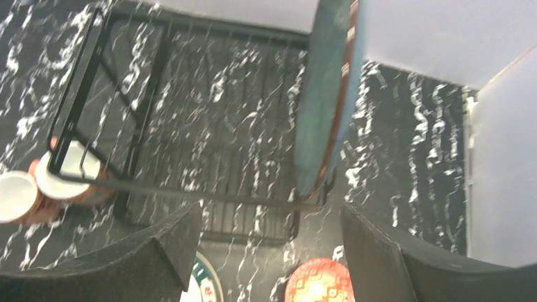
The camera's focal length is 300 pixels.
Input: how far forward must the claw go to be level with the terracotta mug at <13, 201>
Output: 151 millimetres.
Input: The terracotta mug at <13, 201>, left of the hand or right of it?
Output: Left.
